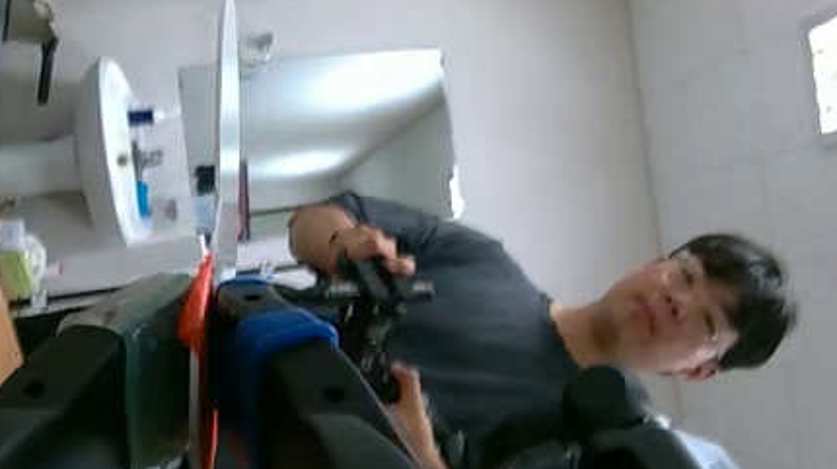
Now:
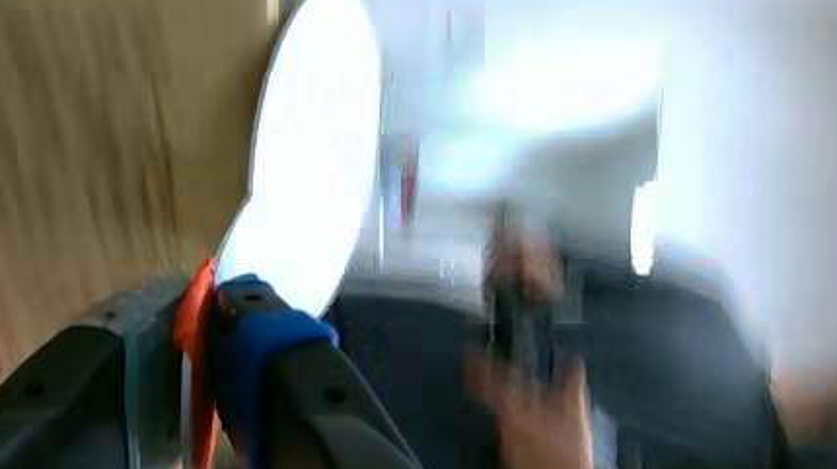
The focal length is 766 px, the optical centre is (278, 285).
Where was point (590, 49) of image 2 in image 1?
[370, 32]
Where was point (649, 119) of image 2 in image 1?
[436, 90]
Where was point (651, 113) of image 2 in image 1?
[436, 84]
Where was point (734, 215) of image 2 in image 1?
[526, 166]
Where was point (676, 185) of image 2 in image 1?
[471, 148]
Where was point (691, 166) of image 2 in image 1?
[481, 127]
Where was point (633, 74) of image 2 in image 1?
[413, 50]
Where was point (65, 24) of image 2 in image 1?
out of view
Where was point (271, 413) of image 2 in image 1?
on the gripper
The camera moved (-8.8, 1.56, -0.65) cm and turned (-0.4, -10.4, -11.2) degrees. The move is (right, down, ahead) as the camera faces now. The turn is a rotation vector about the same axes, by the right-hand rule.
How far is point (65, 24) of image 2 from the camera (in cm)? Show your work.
In image 1: out of view, so can't triangulate
Depth by eye ~ 13.1 cm
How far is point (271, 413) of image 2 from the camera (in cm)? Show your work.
In image 1: it moves with the camera, so can't triangulate
Depth by eye ~ 9.1 cm
